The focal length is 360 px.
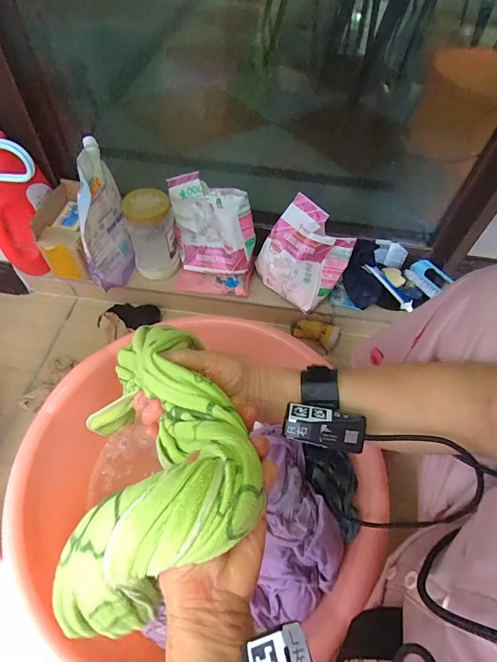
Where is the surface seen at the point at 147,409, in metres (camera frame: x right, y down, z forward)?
(-0.097, 0.076, 0.346)

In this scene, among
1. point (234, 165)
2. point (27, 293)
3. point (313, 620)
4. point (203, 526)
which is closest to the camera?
point (203, 526)

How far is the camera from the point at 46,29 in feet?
3.029

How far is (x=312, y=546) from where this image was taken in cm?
42.6

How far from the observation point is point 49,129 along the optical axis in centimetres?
72.2

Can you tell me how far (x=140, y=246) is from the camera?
0.759 meters

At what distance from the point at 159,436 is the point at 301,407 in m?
0.129

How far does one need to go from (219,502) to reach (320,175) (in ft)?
3.429

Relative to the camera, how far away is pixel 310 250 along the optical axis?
71.2 centimetres

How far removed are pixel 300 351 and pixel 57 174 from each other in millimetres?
652

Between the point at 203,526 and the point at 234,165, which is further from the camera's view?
the point at 234,165

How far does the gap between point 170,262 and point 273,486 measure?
52.4 cm

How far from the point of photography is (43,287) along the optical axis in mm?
881

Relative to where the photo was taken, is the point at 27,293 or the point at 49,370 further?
the point at 27,293

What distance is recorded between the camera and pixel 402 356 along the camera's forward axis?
0.554 meters

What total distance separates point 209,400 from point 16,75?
72.5 cm

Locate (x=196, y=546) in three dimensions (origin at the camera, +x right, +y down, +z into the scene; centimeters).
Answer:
(-3.0, 12.5, 20.6)

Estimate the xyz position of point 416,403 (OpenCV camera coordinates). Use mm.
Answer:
(150, 65, 319)

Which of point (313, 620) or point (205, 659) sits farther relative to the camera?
point (313, 620)

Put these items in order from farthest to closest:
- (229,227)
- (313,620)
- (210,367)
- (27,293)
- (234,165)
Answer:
(234,165), (27,293), (229,227), (313,620), (210,367)

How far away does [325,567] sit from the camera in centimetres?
42.7

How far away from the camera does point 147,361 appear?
33.5 cm

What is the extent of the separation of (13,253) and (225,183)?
0.716 metres
